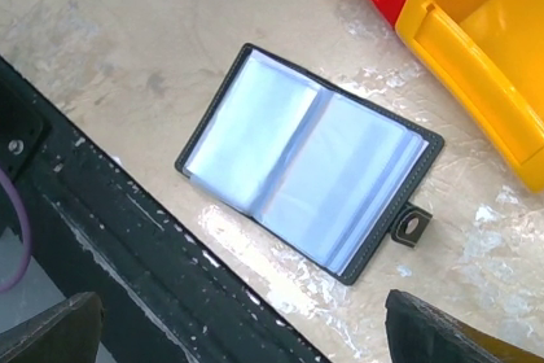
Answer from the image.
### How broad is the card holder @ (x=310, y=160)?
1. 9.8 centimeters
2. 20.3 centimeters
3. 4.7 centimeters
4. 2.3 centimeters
1

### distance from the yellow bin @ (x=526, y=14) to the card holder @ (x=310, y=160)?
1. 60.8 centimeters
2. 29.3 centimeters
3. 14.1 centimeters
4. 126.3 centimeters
3

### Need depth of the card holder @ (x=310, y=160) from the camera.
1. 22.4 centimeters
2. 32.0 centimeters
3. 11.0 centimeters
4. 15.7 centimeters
2

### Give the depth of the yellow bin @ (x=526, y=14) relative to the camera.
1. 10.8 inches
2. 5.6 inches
1

